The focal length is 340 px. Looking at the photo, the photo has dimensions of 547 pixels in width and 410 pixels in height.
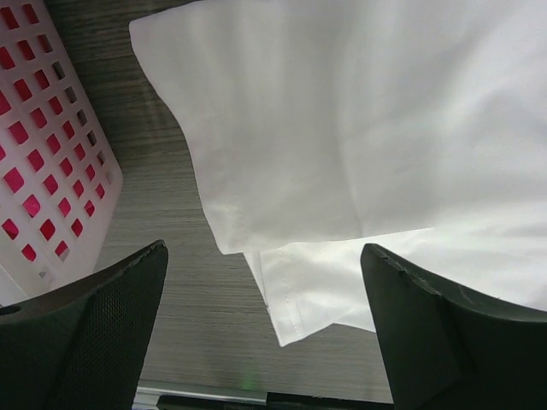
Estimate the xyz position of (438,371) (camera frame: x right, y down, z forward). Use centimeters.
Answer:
(4.1, 4.1, 8.3)

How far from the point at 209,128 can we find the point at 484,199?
0.14 m

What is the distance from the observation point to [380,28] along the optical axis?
0.421 feet

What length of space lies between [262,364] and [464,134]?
25.0 centimetres

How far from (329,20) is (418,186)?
8.6 centimetres

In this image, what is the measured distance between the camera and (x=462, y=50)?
5.04 inches

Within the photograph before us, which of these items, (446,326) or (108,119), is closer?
(446,326)

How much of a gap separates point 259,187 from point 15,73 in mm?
108

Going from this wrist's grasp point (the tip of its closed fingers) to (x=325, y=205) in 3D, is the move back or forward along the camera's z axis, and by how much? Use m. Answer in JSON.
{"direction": "forward", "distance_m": 0.027}

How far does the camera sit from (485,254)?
17.8 cm

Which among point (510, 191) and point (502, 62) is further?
point (510, 191)

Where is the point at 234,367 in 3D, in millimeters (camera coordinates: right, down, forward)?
(-37, 151, 313)

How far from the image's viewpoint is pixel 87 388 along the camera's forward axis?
83mm

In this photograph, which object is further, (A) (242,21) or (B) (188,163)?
(B) (188,163)

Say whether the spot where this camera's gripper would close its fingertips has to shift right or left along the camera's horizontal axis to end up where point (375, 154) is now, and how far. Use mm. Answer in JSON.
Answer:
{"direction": "right", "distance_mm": 51}

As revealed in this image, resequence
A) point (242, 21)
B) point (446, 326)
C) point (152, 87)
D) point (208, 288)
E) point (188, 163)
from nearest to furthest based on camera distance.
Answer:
point (446, 326), point (242, 21), point (152, 87), point (188, 163), point (208, 288)

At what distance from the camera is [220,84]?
152 mm

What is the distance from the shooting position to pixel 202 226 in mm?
211

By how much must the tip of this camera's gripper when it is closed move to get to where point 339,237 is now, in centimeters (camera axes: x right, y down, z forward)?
(3.9, -0.1, 3.4)

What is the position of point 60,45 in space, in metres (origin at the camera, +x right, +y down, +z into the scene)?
(-0.090, -0.068, 0.140)

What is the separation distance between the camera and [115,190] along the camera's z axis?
0.17 m

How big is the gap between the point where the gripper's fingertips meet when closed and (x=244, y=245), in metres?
0.03

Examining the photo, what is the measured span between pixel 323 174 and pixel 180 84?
0.262 ft

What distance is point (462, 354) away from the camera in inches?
2.87

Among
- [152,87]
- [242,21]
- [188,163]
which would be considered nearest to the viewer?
[242,21]

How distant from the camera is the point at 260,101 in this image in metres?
0.15

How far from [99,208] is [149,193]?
47 mm
